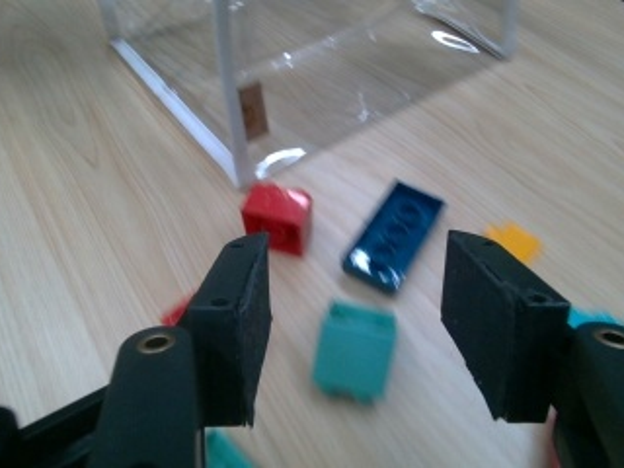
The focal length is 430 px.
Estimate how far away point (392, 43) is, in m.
0.348
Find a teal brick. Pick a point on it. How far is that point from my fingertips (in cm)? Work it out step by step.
Where the fingertips would meet: at (354, 259), depth ≈ 11.2 cm
Teal brick: at (357, 336), depth ≈ 18.1 cm
Ahead = object depth - fingertip depth = 18.1 - 11.2 = 6.9 cm
Right of the fingertips ≈ 0.7 cm
Down from the fingertips ≈ 3.7 cm
Total distance = √(ahead² + right² + down²) = √(6.9² + 0.7² + 3.7²) = 7.9 cm
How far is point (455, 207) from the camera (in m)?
0.248
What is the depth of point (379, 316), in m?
0.193
